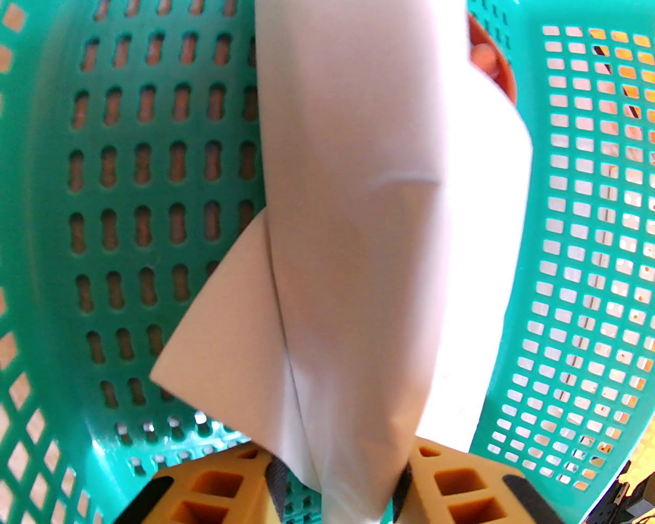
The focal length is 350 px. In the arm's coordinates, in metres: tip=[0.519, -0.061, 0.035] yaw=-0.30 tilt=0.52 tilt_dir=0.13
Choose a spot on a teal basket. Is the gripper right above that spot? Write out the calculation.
Teal basket: pixel (130, 173)
Going straight down, the gripper lands at: (310, 430)
Offset right in the picture ≈ -0.039 m
Offset up in the picture ≈ 0.072 m
Picture right, in the arm's axes = (cos(yaw), sin(yaw)) = (cos(-0.30), sin(-0.30)) = (0.955, -0.296)
Picture up, in the arm's axes = (-sin(yaw), cos(yaw)) = (0.296, 0.955)
Move = offset right × picture right + offset up × picture up = -0.039 × (0.955, -0.296) + 0.072 × (0.296, 0.955) = (-0.016, 0.080) m
New position = tip + move = (0.519, -0.061) + (-0.016, 0.080) = (0.503, 0.019) m
Length of the move = √((-0.016)² + 0.080²) = 0.082 m
Lined up (within 0.02 m)? 0.082 ≥ 0.02, so no
